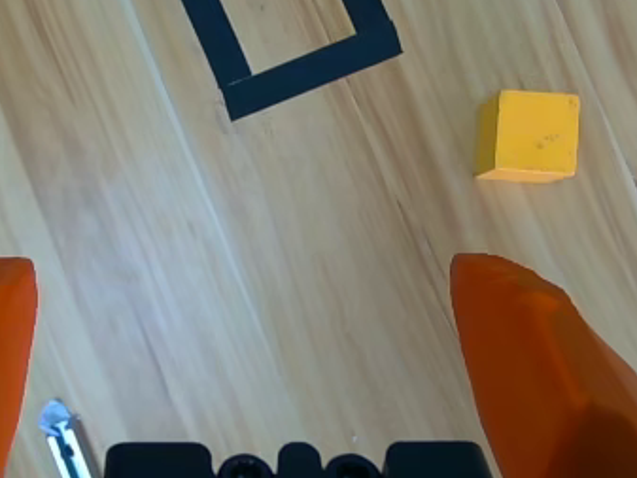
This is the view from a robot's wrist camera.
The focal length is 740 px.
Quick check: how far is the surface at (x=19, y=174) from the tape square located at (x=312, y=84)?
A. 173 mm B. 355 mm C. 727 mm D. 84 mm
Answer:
A.
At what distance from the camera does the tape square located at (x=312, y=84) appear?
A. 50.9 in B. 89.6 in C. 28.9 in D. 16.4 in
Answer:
D.
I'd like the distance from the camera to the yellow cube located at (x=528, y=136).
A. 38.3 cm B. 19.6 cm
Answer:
A.
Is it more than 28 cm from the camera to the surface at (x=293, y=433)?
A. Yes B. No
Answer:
A.
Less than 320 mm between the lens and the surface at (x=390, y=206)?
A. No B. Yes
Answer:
A.
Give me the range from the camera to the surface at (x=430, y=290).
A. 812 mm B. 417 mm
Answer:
B.
